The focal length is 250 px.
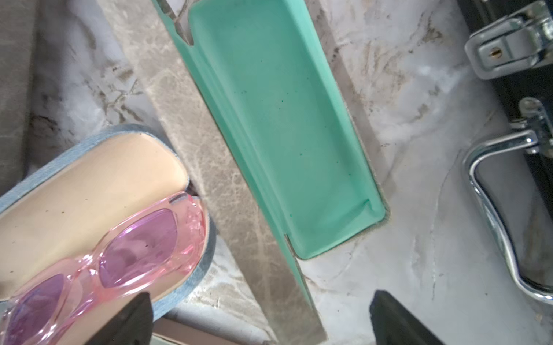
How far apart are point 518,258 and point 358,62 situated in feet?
0.556

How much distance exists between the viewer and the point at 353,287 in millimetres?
180

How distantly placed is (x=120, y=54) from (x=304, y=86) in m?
0.124

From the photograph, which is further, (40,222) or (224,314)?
(224,314)

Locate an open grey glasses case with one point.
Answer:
(222, 159)

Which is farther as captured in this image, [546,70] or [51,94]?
[51,94]

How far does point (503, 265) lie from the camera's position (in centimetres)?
18.3

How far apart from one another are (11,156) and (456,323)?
29.7cm

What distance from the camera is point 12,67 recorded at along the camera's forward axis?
115mm

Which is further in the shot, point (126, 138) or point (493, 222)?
point (493, 222)

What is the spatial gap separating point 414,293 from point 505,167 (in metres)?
0.100

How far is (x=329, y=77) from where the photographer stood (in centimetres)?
15.4

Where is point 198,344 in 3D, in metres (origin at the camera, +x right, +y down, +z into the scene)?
(-0.054, 0.111, 0.171)

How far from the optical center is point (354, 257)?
0.581ft

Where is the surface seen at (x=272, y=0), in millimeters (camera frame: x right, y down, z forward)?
(-3, -96, 146)

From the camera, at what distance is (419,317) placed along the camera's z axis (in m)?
0.185

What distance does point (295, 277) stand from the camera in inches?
3.58

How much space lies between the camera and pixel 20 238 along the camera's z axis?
0.131m
